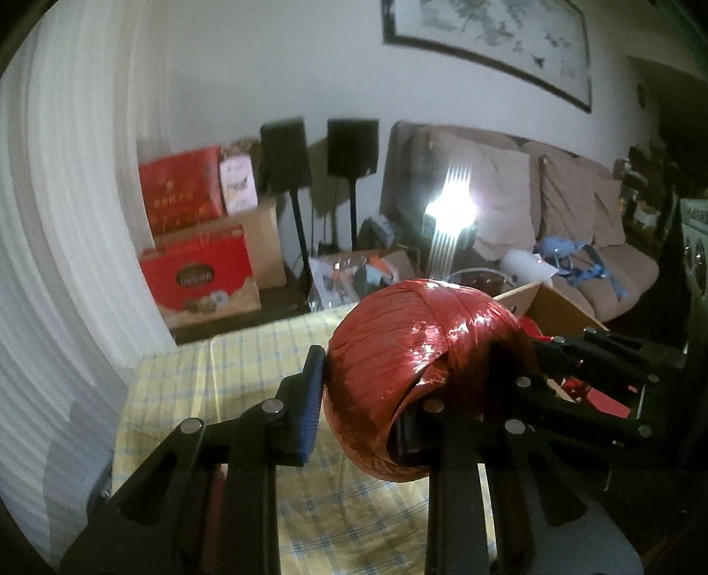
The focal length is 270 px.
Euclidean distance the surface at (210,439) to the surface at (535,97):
73.2 inches
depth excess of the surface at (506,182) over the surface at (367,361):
33.8 inches
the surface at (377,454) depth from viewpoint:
3.3 inches
